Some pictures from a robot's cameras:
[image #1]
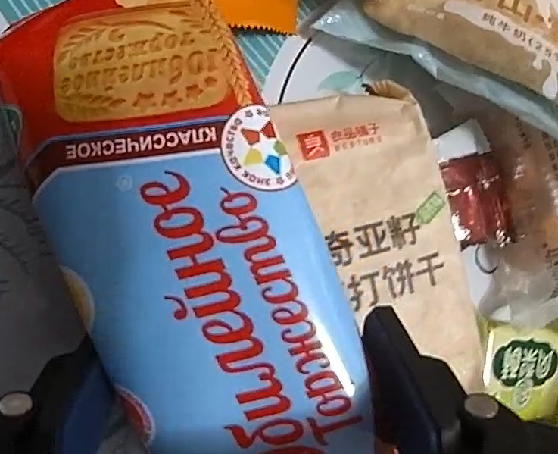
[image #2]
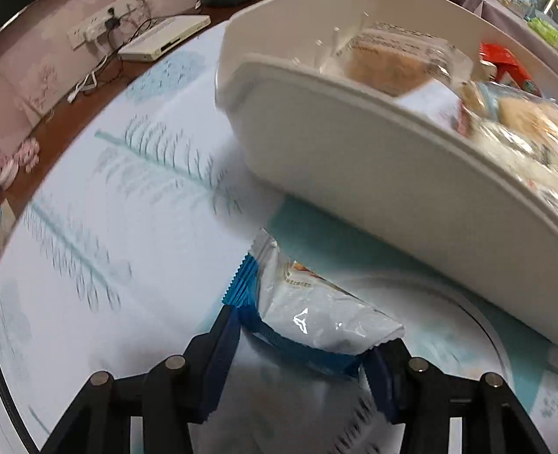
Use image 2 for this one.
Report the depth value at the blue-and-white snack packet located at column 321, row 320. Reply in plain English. Relative to the camera, the blue-and-white snack packet located at column 321, row 320 sits at a depth of 3.4 inches.
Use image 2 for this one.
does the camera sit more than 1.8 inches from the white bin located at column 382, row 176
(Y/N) Y
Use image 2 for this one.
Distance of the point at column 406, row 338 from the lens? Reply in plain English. Measured from the camera, the point at column 406, row 338 is 4.7 inches away.
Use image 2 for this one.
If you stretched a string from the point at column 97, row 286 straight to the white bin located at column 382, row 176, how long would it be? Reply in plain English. The direct distance between the point at column 97, row 286 and the white bin located at column 382, row 176 works out to 6.4 inches.
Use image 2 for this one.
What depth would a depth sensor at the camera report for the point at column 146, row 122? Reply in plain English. The point at column 146, row 122 is at a depth of 7.3 inches.
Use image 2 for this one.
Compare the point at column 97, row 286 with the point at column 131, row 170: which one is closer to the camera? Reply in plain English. Looking at the point at column 97, row 286 and the point at column 131, row 170, the camera sits closer to the point at column 97, row 286.
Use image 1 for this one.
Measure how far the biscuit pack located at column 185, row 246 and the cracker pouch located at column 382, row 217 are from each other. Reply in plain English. Between the biscuit pack located at column 185, row 246 and the cracker pouch located at column 382, row 217, the distance is 2.9 inches.
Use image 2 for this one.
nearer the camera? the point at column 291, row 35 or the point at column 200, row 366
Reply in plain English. Depth-wise, of the point at column 291, row 35 and the point at column 200, row 366, the nearer is the point at column 200, row 366.
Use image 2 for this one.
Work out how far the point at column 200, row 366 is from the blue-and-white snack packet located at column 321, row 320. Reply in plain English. As the crow flies, the point at column 200, row 366 to the blue-and-white snack packet located at column 321, row 320 is 1.7 inches.
